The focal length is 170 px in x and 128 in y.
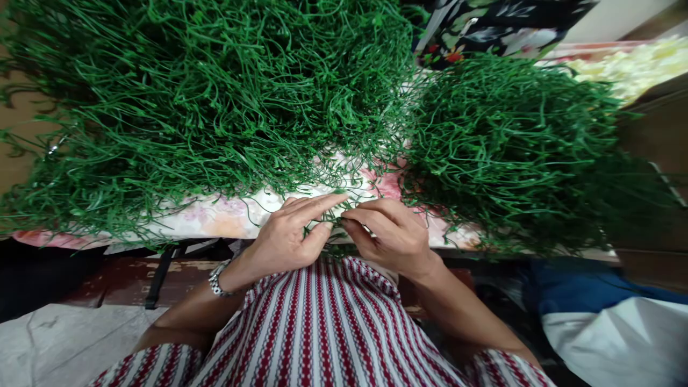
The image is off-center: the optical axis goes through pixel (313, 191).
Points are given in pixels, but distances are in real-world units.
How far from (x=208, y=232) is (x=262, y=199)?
4.47 inches

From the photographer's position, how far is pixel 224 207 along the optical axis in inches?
11.86

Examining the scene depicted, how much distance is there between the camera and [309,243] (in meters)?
0.16

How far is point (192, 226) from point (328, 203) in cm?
26.0

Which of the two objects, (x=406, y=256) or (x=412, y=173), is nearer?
(x=406, y=256)

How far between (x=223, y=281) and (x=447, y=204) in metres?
0.34

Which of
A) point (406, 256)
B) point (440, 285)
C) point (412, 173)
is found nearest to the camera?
point (406, 256)

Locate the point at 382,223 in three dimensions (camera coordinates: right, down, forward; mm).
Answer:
(61, 38, 150)

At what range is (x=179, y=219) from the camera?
0.968 feet

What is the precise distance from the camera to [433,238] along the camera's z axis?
0.867 ft

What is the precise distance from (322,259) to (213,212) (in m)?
0.24

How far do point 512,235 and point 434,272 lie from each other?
20.2cm

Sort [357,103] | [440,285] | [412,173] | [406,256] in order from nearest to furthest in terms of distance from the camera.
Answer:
1. [406,256]
2. [440,285]
3. [357,103]
4. [412,173]

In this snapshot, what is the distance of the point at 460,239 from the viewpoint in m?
0.26

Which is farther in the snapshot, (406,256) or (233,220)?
(233,220)

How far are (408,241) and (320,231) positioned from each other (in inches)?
3.05

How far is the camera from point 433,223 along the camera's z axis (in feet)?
0.90

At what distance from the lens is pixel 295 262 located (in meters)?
0.15

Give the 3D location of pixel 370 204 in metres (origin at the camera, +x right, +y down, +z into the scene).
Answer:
(0.058, 0.018, 0.169)

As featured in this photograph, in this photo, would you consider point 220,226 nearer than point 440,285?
No

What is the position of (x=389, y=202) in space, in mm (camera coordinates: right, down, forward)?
(72, 15, 160)

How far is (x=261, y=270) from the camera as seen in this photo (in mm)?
164

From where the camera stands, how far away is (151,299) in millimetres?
507
